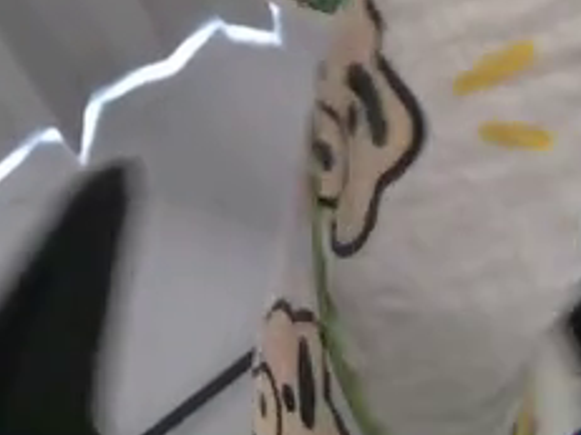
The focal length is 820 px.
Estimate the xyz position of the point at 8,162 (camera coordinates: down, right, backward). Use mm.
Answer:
(-101, -512, -1472)

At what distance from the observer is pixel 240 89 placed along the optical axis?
4.846 ft

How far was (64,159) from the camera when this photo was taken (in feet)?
4.797

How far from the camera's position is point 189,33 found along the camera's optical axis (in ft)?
5.094

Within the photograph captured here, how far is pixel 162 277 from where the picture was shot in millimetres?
1284

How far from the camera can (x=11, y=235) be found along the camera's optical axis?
1.391 meters

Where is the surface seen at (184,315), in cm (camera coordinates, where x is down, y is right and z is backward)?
(14.9, -16.0, -124.0)

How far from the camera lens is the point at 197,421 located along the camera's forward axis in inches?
44.60

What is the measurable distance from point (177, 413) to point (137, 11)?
2.360 ft

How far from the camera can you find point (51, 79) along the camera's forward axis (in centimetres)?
140.5

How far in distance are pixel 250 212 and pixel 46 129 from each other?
426 millimetres

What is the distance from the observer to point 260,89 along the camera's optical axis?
57.83 inches

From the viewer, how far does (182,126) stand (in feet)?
4.759

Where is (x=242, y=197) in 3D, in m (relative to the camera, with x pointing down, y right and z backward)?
(-0.033, -0.078, -1.344)
